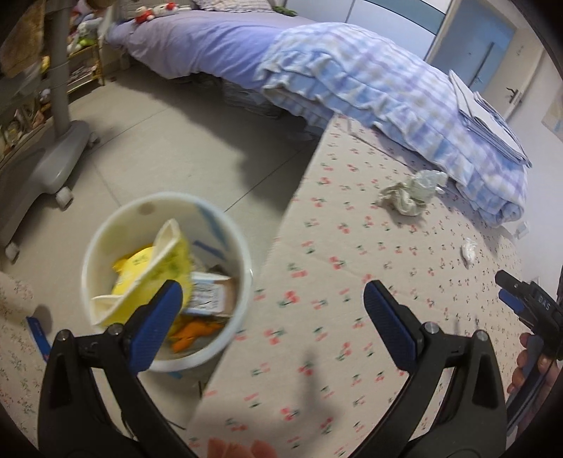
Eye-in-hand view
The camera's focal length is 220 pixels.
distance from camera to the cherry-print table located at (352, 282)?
8.2 inches.
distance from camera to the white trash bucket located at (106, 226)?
7.4 inches.
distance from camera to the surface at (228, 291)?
9.6 inches.
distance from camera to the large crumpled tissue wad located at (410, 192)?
10.0 inches.
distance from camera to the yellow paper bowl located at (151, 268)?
6.2 inches.
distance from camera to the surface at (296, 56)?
14.1 inches.
